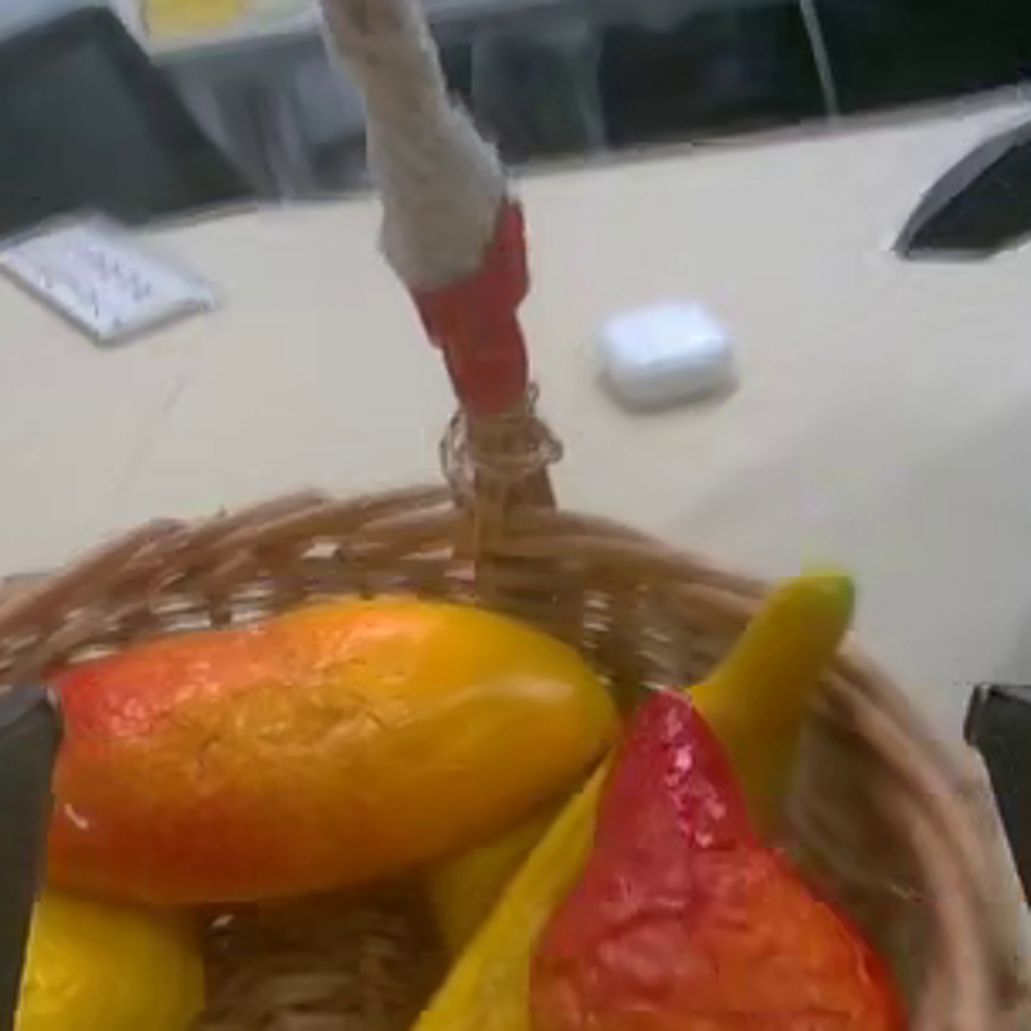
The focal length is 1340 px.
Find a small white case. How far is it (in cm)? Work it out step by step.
Location: (663, 357)
Endpoints: (601, 366), (731, 344)
Size in pixels = √((731 − 601)² + (366 − 344)²) = 132 px
Real size ≈ 5.0 cm
Depth = focal length × real size / size in pixels = 1340 × 5.0 / 132 = 50.8 cm
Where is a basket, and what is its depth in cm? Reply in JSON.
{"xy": [890, 808], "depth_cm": 18.8}
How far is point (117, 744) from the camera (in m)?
0.236
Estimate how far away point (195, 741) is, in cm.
23.4
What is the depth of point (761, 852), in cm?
16.8
